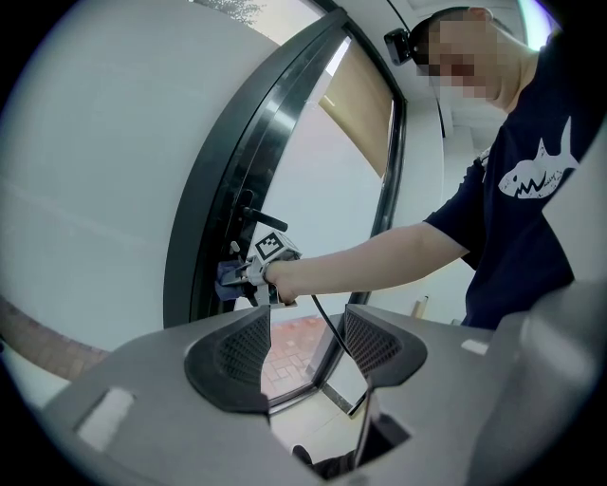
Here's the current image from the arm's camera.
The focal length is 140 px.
Between the spot at pixel column 212, row 214 and the spot at pixel column 354, row 223, the greater distance from the camera belongs to the spot at pixel column 354, row 223.
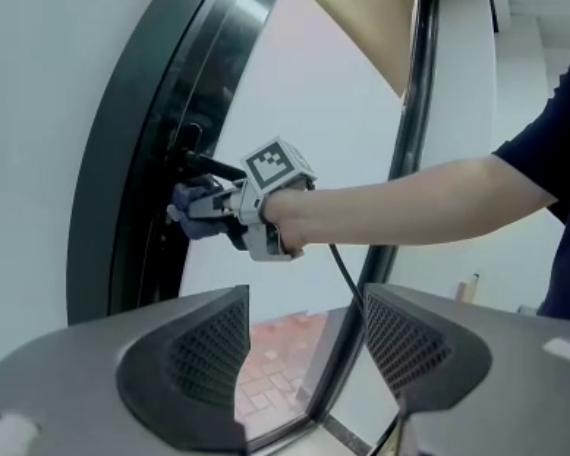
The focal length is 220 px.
Between the spot at pixel column 343, row 200 and the spot at pixel column 491, row 247, the greater distance from the camera belongs to the spot at pixel column 491, row 247.
